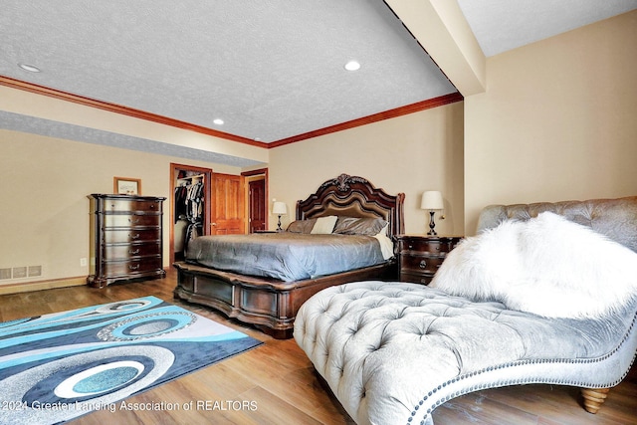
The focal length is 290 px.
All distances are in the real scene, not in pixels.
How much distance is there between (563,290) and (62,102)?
5266 millimetres

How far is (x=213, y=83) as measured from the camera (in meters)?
3.31

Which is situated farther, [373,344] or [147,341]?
[147,341]

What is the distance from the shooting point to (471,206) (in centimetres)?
297

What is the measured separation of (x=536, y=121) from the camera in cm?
263

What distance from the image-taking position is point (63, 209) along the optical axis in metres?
4.39

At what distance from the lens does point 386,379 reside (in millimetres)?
996

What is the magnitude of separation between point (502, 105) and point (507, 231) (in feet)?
5.26

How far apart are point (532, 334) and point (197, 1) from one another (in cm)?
285

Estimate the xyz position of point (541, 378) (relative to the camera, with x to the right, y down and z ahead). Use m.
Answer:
(0.98, 0.73, 1.26)

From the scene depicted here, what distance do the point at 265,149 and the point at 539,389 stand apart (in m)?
5.55

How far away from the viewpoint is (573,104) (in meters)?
2.47

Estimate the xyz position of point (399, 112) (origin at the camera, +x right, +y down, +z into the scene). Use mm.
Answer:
(1162, -1425, 4125)

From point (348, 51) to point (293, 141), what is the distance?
9.79 feet

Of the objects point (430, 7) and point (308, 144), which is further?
point (308, 144)

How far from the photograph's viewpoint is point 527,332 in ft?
4.07

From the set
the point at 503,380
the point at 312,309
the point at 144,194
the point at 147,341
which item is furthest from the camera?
the point at 144,194

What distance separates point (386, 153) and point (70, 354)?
4038 millimetres

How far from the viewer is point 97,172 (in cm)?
473

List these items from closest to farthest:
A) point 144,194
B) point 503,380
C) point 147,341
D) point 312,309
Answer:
point 503,380, point 312,309, point 147,341, point 144,194

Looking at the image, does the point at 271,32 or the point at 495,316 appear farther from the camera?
the point at 271,32

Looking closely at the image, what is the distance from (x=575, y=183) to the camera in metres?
2.46

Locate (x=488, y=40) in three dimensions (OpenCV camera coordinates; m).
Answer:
(1.53, -1.56, 2.61)
